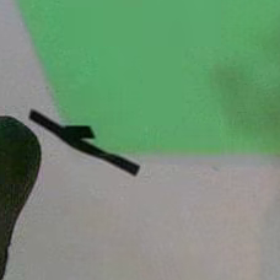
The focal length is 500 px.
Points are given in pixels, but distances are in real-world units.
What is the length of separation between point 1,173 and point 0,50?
37.7cm

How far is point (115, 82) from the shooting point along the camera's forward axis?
0.429 meters

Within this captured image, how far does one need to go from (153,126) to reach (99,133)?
56mm

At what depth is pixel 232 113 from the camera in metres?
0.418

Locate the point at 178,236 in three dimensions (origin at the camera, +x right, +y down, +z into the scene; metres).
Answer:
(0.042, 0.104, 0.548)

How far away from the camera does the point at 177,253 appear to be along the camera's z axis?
569mm

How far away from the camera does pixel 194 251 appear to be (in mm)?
557

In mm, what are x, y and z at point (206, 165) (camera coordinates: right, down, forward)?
(62, 23, 467)

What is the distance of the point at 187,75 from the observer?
1.328 feet

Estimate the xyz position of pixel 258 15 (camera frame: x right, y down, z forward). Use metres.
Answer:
(0.086, -0.090, 0.354)

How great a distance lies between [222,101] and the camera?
41.3cm

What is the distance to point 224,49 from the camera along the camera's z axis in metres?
0.379

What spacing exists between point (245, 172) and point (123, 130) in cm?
11.8

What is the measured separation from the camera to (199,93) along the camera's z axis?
0.414 meters

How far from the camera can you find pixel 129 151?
0.481 meters

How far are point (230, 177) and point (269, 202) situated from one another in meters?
0.046
